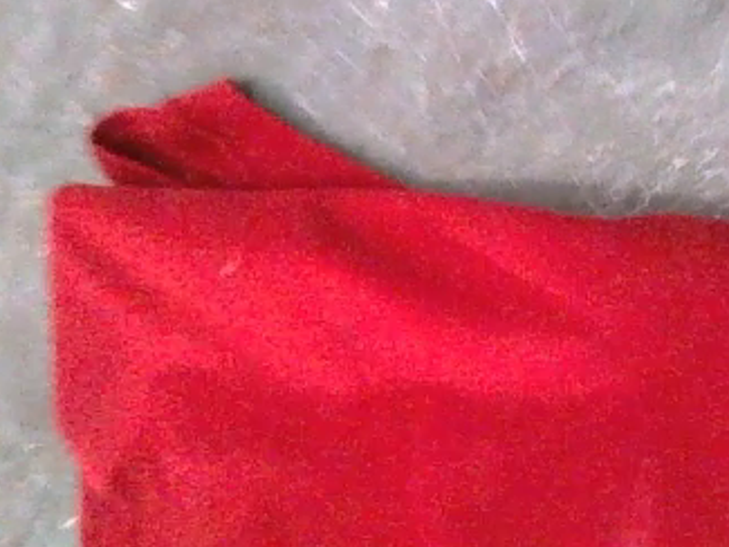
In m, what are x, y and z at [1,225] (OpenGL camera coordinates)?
(-0.149, 0.020, -0.388)

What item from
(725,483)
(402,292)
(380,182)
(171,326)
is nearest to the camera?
(725,483)

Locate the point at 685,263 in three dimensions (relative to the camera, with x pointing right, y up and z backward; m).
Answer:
(0.062, 0.002, -0.163)

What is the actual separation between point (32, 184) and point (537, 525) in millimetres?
255

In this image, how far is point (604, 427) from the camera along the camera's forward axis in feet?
0.602

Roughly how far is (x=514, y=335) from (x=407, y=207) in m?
0.043

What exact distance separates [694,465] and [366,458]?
91 mm

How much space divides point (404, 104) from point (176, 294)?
0.283 feet

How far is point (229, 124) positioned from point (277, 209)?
0.042 meters

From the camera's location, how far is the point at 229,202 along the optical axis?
0.250m

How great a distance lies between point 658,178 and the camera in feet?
0.622

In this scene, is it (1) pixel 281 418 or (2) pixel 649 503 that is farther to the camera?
(1) pixel 281 418

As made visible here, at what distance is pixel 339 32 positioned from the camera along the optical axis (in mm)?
245

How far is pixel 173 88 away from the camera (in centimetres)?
29.6

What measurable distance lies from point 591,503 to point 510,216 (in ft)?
0.217

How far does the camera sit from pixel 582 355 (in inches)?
7.17

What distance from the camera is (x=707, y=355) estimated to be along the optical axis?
16.2 cm

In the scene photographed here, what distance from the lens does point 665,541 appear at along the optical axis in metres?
0.177

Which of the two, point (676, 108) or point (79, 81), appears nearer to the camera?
point (676, 108)

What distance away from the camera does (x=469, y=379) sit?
0.206 meters

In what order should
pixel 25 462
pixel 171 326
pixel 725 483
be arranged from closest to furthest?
pixel 725 483 < pixel 171 326 < pixel 25 462

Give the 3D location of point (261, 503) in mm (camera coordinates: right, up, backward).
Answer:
(-29, -67, -260)
